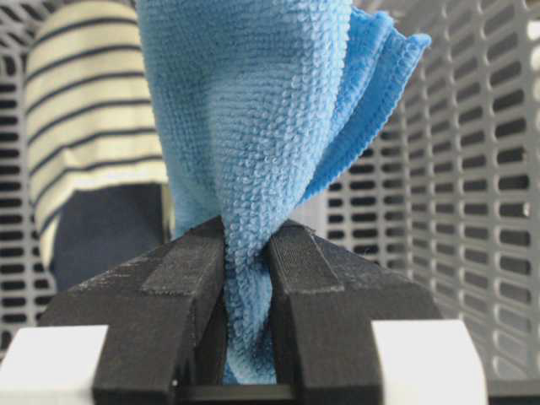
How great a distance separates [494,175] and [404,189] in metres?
0.121

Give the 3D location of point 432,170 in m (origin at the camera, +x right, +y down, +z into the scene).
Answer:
(0.120, -0.020, 0.374)

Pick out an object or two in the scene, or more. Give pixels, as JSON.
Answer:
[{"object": "blue cloth", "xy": [254, 126]}]

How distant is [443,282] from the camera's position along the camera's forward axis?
360mm

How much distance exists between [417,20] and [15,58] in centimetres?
28.8

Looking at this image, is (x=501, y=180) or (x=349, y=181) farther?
(x=349, y=181)

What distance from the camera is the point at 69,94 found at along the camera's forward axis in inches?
12.33

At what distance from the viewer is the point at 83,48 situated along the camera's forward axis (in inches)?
12.65

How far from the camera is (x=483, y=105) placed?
306 mm

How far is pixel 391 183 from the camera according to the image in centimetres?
43.1

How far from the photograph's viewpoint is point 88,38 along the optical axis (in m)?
0.323

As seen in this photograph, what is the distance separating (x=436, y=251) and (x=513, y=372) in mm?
104

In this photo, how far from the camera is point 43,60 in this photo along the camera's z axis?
327 mm

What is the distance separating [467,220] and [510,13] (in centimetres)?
12.1

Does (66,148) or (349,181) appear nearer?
(66,148)

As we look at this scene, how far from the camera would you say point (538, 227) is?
10.01 inches

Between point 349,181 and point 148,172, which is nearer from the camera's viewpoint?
point 148,172

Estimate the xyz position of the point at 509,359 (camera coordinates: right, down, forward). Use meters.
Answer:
(0.134, 0.087, 0.288)
